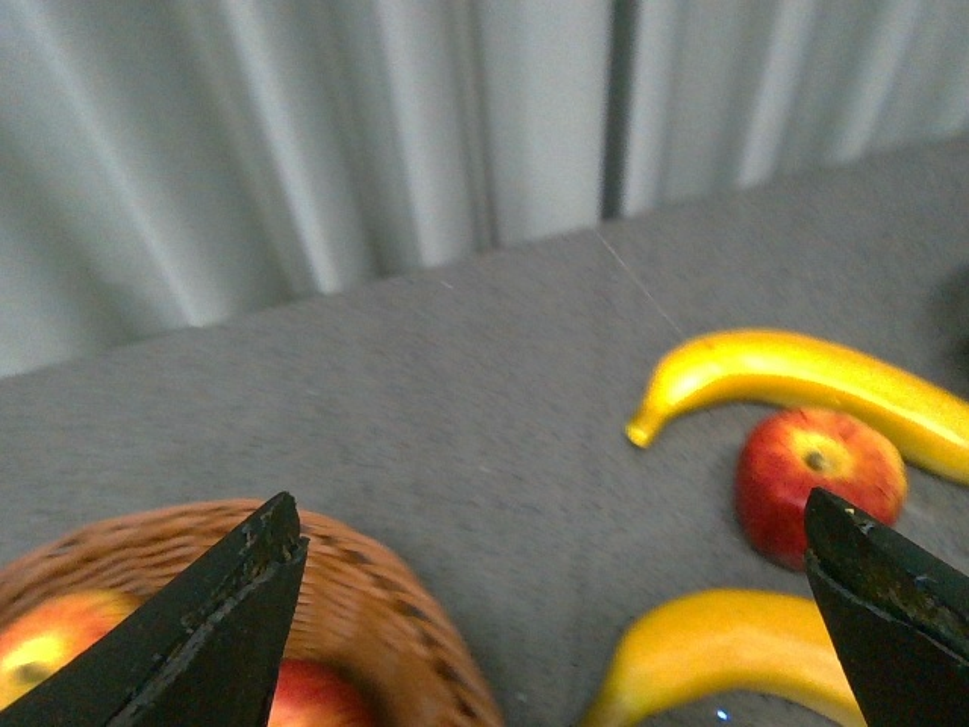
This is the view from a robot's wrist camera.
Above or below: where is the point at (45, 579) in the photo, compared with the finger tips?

below

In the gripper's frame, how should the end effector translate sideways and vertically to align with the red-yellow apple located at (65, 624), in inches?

left by 5.9 in, down by 4.2 in

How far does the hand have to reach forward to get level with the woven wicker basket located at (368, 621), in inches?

about 2.9 in

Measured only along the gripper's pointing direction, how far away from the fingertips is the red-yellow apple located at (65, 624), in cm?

about 5.6 cm

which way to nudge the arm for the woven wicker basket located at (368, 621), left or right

left

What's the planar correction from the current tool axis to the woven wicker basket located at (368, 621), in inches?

left by 2.1 in, down by 5.0 in

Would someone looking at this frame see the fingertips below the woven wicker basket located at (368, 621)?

no

